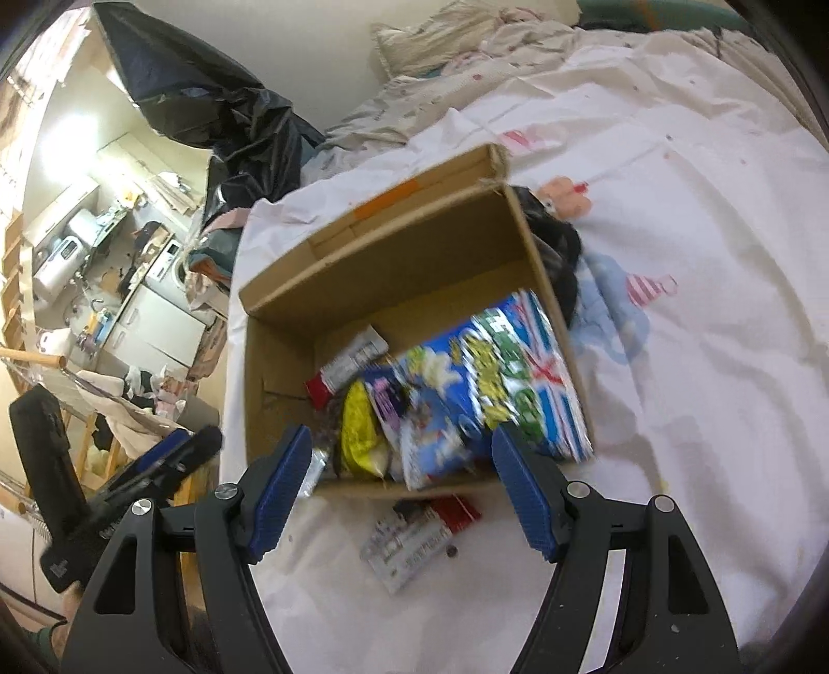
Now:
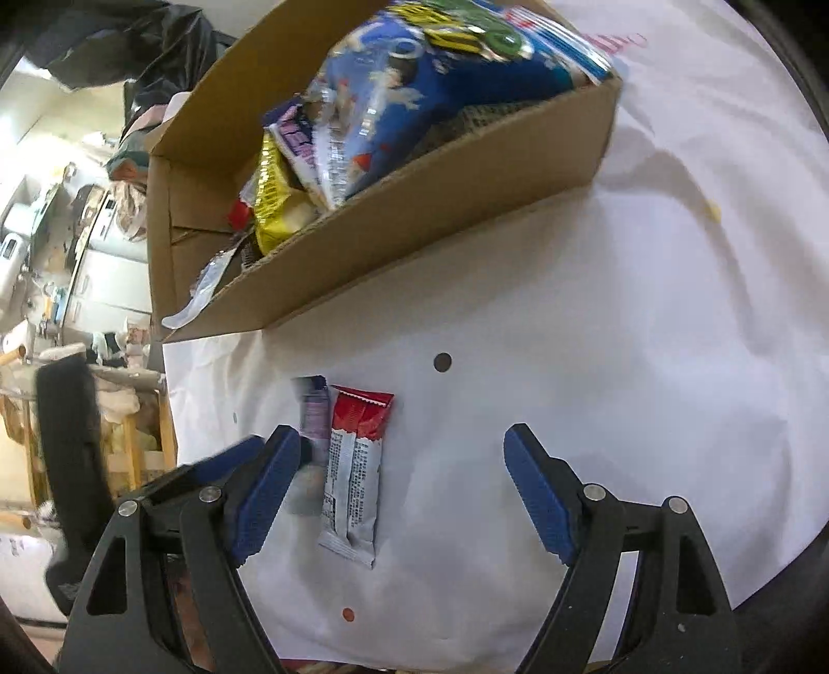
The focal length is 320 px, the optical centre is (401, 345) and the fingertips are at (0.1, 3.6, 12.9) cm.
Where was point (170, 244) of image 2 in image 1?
[262, 408]
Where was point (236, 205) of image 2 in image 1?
[316, 378]
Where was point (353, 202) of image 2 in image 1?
[422, 495]
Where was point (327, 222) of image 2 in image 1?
[405, 497]
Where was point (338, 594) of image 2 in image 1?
out of view
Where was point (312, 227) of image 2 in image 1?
[395, 496]
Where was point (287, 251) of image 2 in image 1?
[374, 496]
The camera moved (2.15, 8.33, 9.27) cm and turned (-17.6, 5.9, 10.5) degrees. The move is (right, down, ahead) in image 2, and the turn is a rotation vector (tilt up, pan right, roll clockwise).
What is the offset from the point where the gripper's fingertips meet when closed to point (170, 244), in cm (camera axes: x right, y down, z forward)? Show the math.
Same point in image 1: (262, 408)
Lens distortion: too large to triangulate
Depth: about 20.0 cm
Right of the camera: about -18.7 cm
Down from the camera: about -8.1 cm
From the fingertips = (right, down, depth) - fingertips = (-18.7, -8.1, 20.0) - (0.1, 3.6, 12.9) = (-18.8, -11.7, 7.1) cm
Is that point where the fingertips would close? no
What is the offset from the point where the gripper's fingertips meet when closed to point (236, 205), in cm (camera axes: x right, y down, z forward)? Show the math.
Same point in image 1: (316, 378)
Lens distortion: too large to triangulate
Depth: about 24.2 cm
Right of the camera: about -15.0 cm
Down from the camera: about -12.6 cm
From the fingertips = (right, down, depth) - fingertips = (-15.0, -12.6, 24.2) - (0.1, 3.6, 12.9) = (-15.1, -16.2, 11.3) cm
Is that point where the fingertips would close? no
